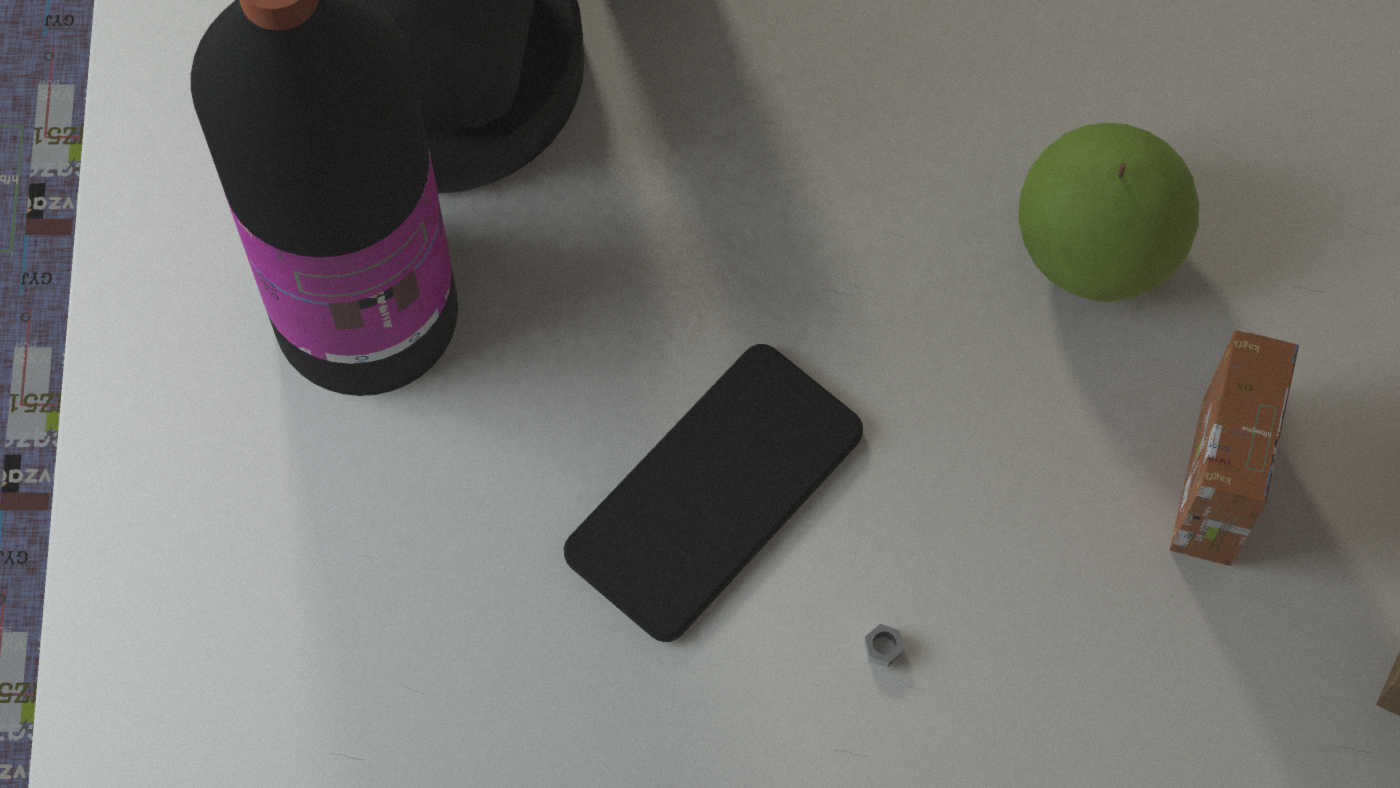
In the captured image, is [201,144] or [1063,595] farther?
[201,144]

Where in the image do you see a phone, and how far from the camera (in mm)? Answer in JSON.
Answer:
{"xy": [713, 492], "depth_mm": 1279}

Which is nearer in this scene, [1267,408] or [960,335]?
[1267,408]

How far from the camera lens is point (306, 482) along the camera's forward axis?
128.9cm

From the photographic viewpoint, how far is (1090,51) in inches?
54.10

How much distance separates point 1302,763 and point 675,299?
35.9 cm

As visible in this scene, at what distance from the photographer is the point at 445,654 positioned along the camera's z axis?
49.54 inches

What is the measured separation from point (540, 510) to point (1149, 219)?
0.308 meters

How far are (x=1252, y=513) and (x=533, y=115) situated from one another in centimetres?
38.5

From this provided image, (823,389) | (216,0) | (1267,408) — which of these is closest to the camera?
(1267,408)

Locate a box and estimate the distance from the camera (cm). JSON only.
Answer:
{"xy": [1234, 447], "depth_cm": 120.5}

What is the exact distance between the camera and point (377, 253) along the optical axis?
1172mm

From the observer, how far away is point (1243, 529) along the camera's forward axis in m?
1.229

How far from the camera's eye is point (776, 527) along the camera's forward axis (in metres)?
1.274

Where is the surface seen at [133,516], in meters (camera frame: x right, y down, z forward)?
(-0.261, 0.056, 1.283)

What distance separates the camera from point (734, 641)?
1.261 metres

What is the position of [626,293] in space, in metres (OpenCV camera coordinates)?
(-0.035, -0.048, 1.325)

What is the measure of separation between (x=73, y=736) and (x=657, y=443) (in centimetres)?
29.4

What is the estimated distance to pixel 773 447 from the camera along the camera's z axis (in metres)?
1.287
